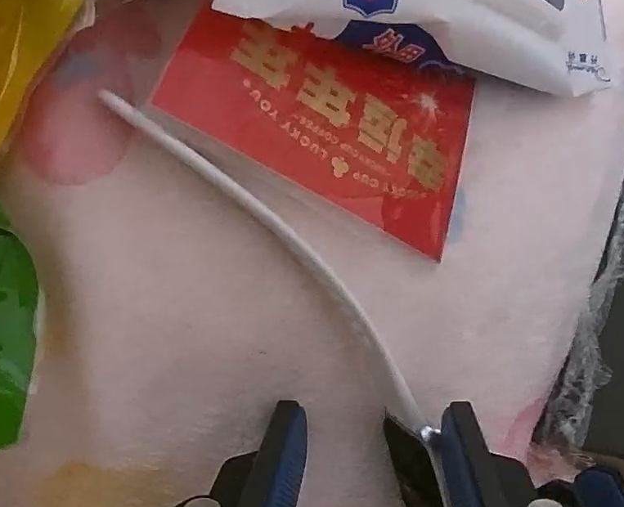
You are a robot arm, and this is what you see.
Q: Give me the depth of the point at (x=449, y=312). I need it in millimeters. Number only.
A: 129
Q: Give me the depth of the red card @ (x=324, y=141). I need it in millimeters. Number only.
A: 109
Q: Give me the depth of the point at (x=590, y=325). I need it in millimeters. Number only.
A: 158
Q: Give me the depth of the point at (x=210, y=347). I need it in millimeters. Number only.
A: 100
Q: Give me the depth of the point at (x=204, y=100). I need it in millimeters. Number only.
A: 96
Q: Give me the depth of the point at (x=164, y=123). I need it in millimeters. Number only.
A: 94
